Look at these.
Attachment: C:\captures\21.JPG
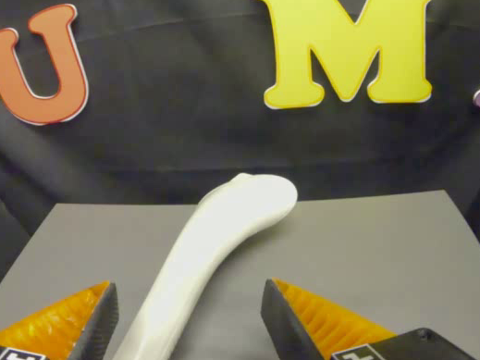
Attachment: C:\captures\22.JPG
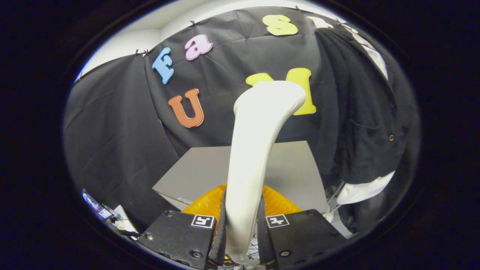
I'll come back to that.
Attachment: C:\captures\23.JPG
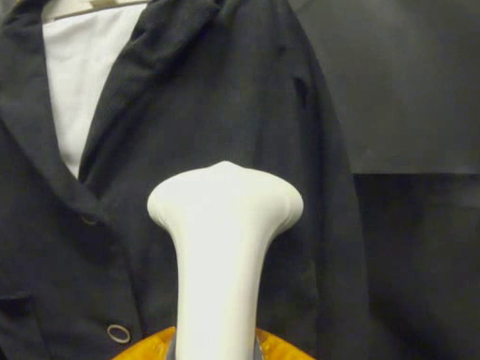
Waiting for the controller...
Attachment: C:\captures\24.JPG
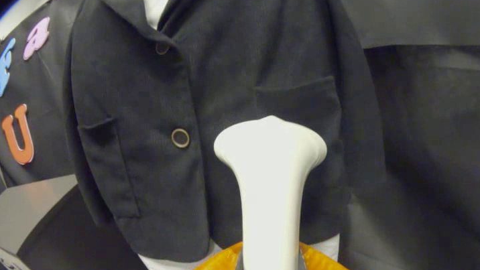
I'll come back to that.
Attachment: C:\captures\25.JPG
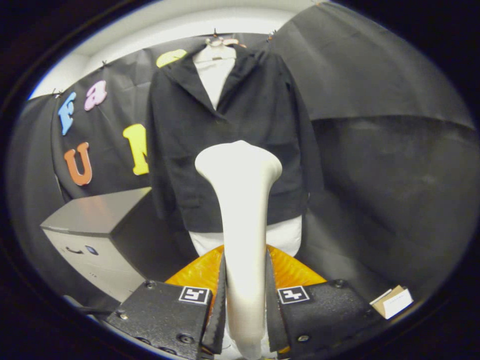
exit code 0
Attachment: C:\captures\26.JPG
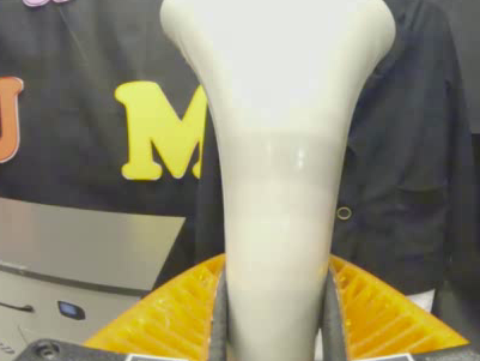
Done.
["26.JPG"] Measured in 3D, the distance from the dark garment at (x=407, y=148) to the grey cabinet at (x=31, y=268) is 0.627 m.
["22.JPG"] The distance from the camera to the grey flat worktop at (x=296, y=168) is 0.292 m.
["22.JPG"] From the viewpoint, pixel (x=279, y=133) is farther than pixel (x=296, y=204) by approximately 0.547 m.
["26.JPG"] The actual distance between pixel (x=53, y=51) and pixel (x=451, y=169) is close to 1.082 m.
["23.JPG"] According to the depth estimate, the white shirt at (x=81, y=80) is 0.238 m from the camera.
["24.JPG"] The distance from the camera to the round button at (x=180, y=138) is 0.250 m.
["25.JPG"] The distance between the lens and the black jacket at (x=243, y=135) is 0.382 m.
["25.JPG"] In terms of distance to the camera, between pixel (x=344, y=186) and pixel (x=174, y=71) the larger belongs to pixel (x=344, y=186).
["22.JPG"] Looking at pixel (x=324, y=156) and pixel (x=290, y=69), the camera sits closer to pixel (x=290, y=69).
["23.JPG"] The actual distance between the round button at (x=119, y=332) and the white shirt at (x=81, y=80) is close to 0.263 m.
